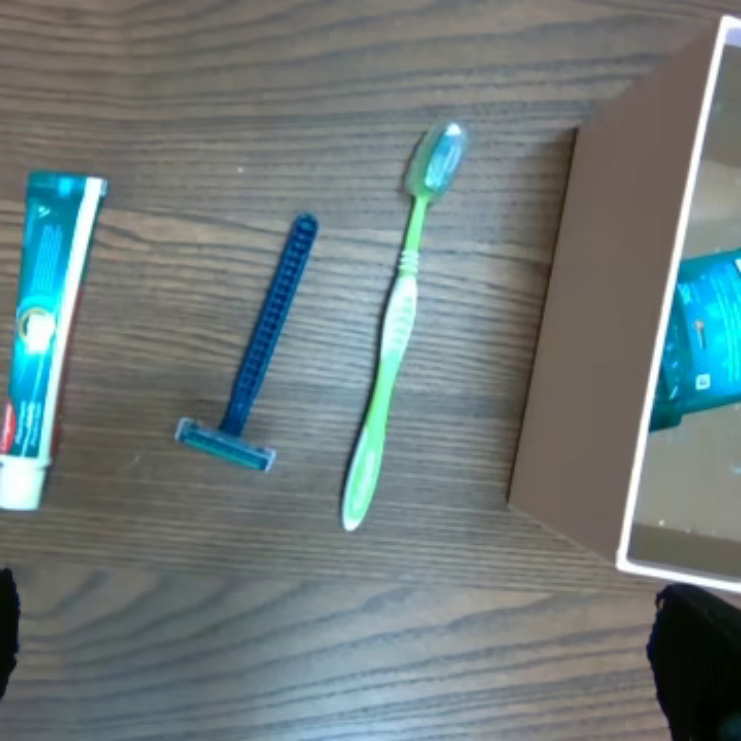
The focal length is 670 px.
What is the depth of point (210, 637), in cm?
30.2
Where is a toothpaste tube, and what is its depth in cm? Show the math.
Location: (66, 196)
Edges: (32, 510), (68, 176)
Apparent size = √((68 − 32)² + (510 − 176)²) = 336 px
Physical size ≈ 14.3 cm
Depth = focal length × physical size ÷ apparent size = 670 × 14.3 ÷ 336 = 28.5 cm
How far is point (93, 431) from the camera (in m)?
0.30
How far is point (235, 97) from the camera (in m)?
0.30
